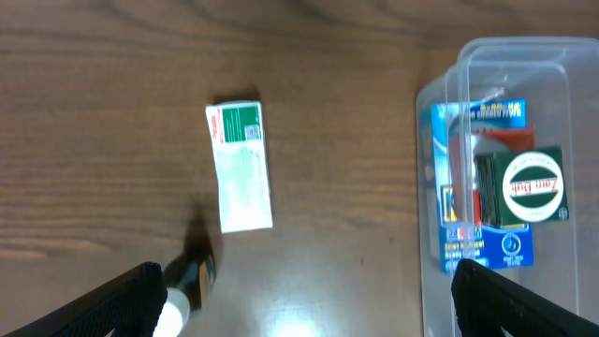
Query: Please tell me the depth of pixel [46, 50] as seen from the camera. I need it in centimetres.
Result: 30.2
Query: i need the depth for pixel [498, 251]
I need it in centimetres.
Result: 30.9
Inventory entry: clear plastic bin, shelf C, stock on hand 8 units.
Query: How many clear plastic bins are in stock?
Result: The inventory lists 8 units in stock.
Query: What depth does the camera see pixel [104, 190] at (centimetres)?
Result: 30.6
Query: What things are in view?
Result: White and green pack, small white-capped item, clear bin with colorful packages, wooden table
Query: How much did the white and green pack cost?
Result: The photo doesn't show its price, so I can't tell.
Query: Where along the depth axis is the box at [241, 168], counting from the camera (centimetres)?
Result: 28.8
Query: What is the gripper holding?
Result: Nothing, as far as can be seen
